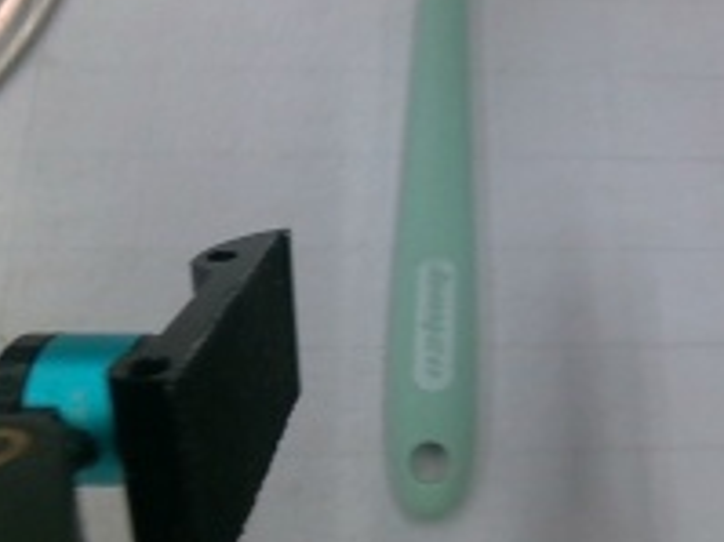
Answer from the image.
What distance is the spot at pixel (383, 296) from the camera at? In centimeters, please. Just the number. 15.4
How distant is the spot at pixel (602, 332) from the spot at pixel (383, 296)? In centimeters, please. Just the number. 4.3
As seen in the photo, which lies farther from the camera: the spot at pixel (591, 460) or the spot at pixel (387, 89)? spot at pixel (387, 89)
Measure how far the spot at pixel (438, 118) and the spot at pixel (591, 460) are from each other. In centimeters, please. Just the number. 7.4
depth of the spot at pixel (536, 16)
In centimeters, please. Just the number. 16.9
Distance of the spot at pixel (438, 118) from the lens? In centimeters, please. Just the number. 16.2
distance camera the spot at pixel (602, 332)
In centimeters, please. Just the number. 14.9
